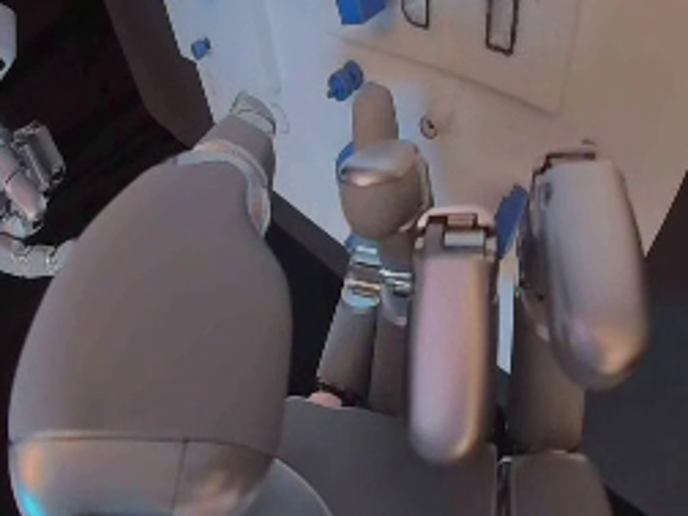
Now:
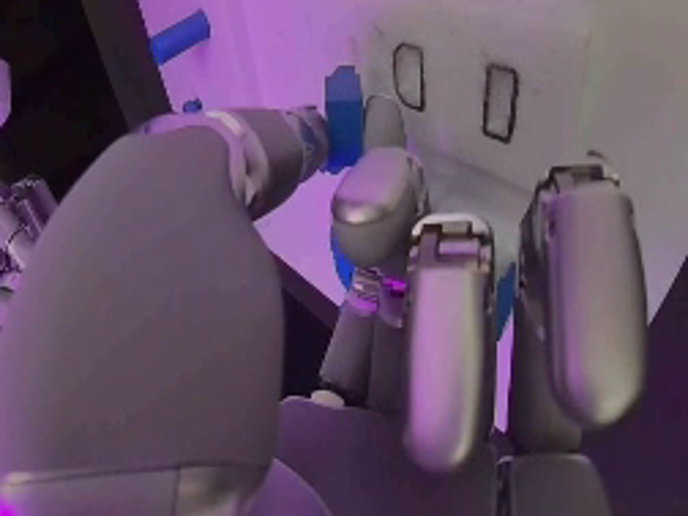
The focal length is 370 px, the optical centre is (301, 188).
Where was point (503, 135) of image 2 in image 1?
[506, 47]
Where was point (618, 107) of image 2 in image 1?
[617, 18]
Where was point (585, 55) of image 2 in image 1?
out of view
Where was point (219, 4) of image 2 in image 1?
out of view
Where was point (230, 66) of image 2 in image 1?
[239, 2]
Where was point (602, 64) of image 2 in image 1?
out of view
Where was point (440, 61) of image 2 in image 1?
out of view
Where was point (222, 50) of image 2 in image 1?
out of view
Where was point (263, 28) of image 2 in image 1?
out of view
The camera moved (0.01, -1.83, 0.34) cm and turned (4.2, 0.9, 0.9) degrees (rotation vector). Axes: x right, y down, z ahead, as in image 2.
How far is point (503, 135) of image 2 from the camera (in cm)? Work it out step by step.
Match in image 1: (506, 47)
Lens distortion: too large to triangulate
Depth ≈ 12.0 cm
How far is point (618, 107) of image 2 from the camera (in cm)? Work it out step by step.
Match in image 1: (617, 18)
Lens distortion: too large to triangulate
Depth ≈ 8.9 cm
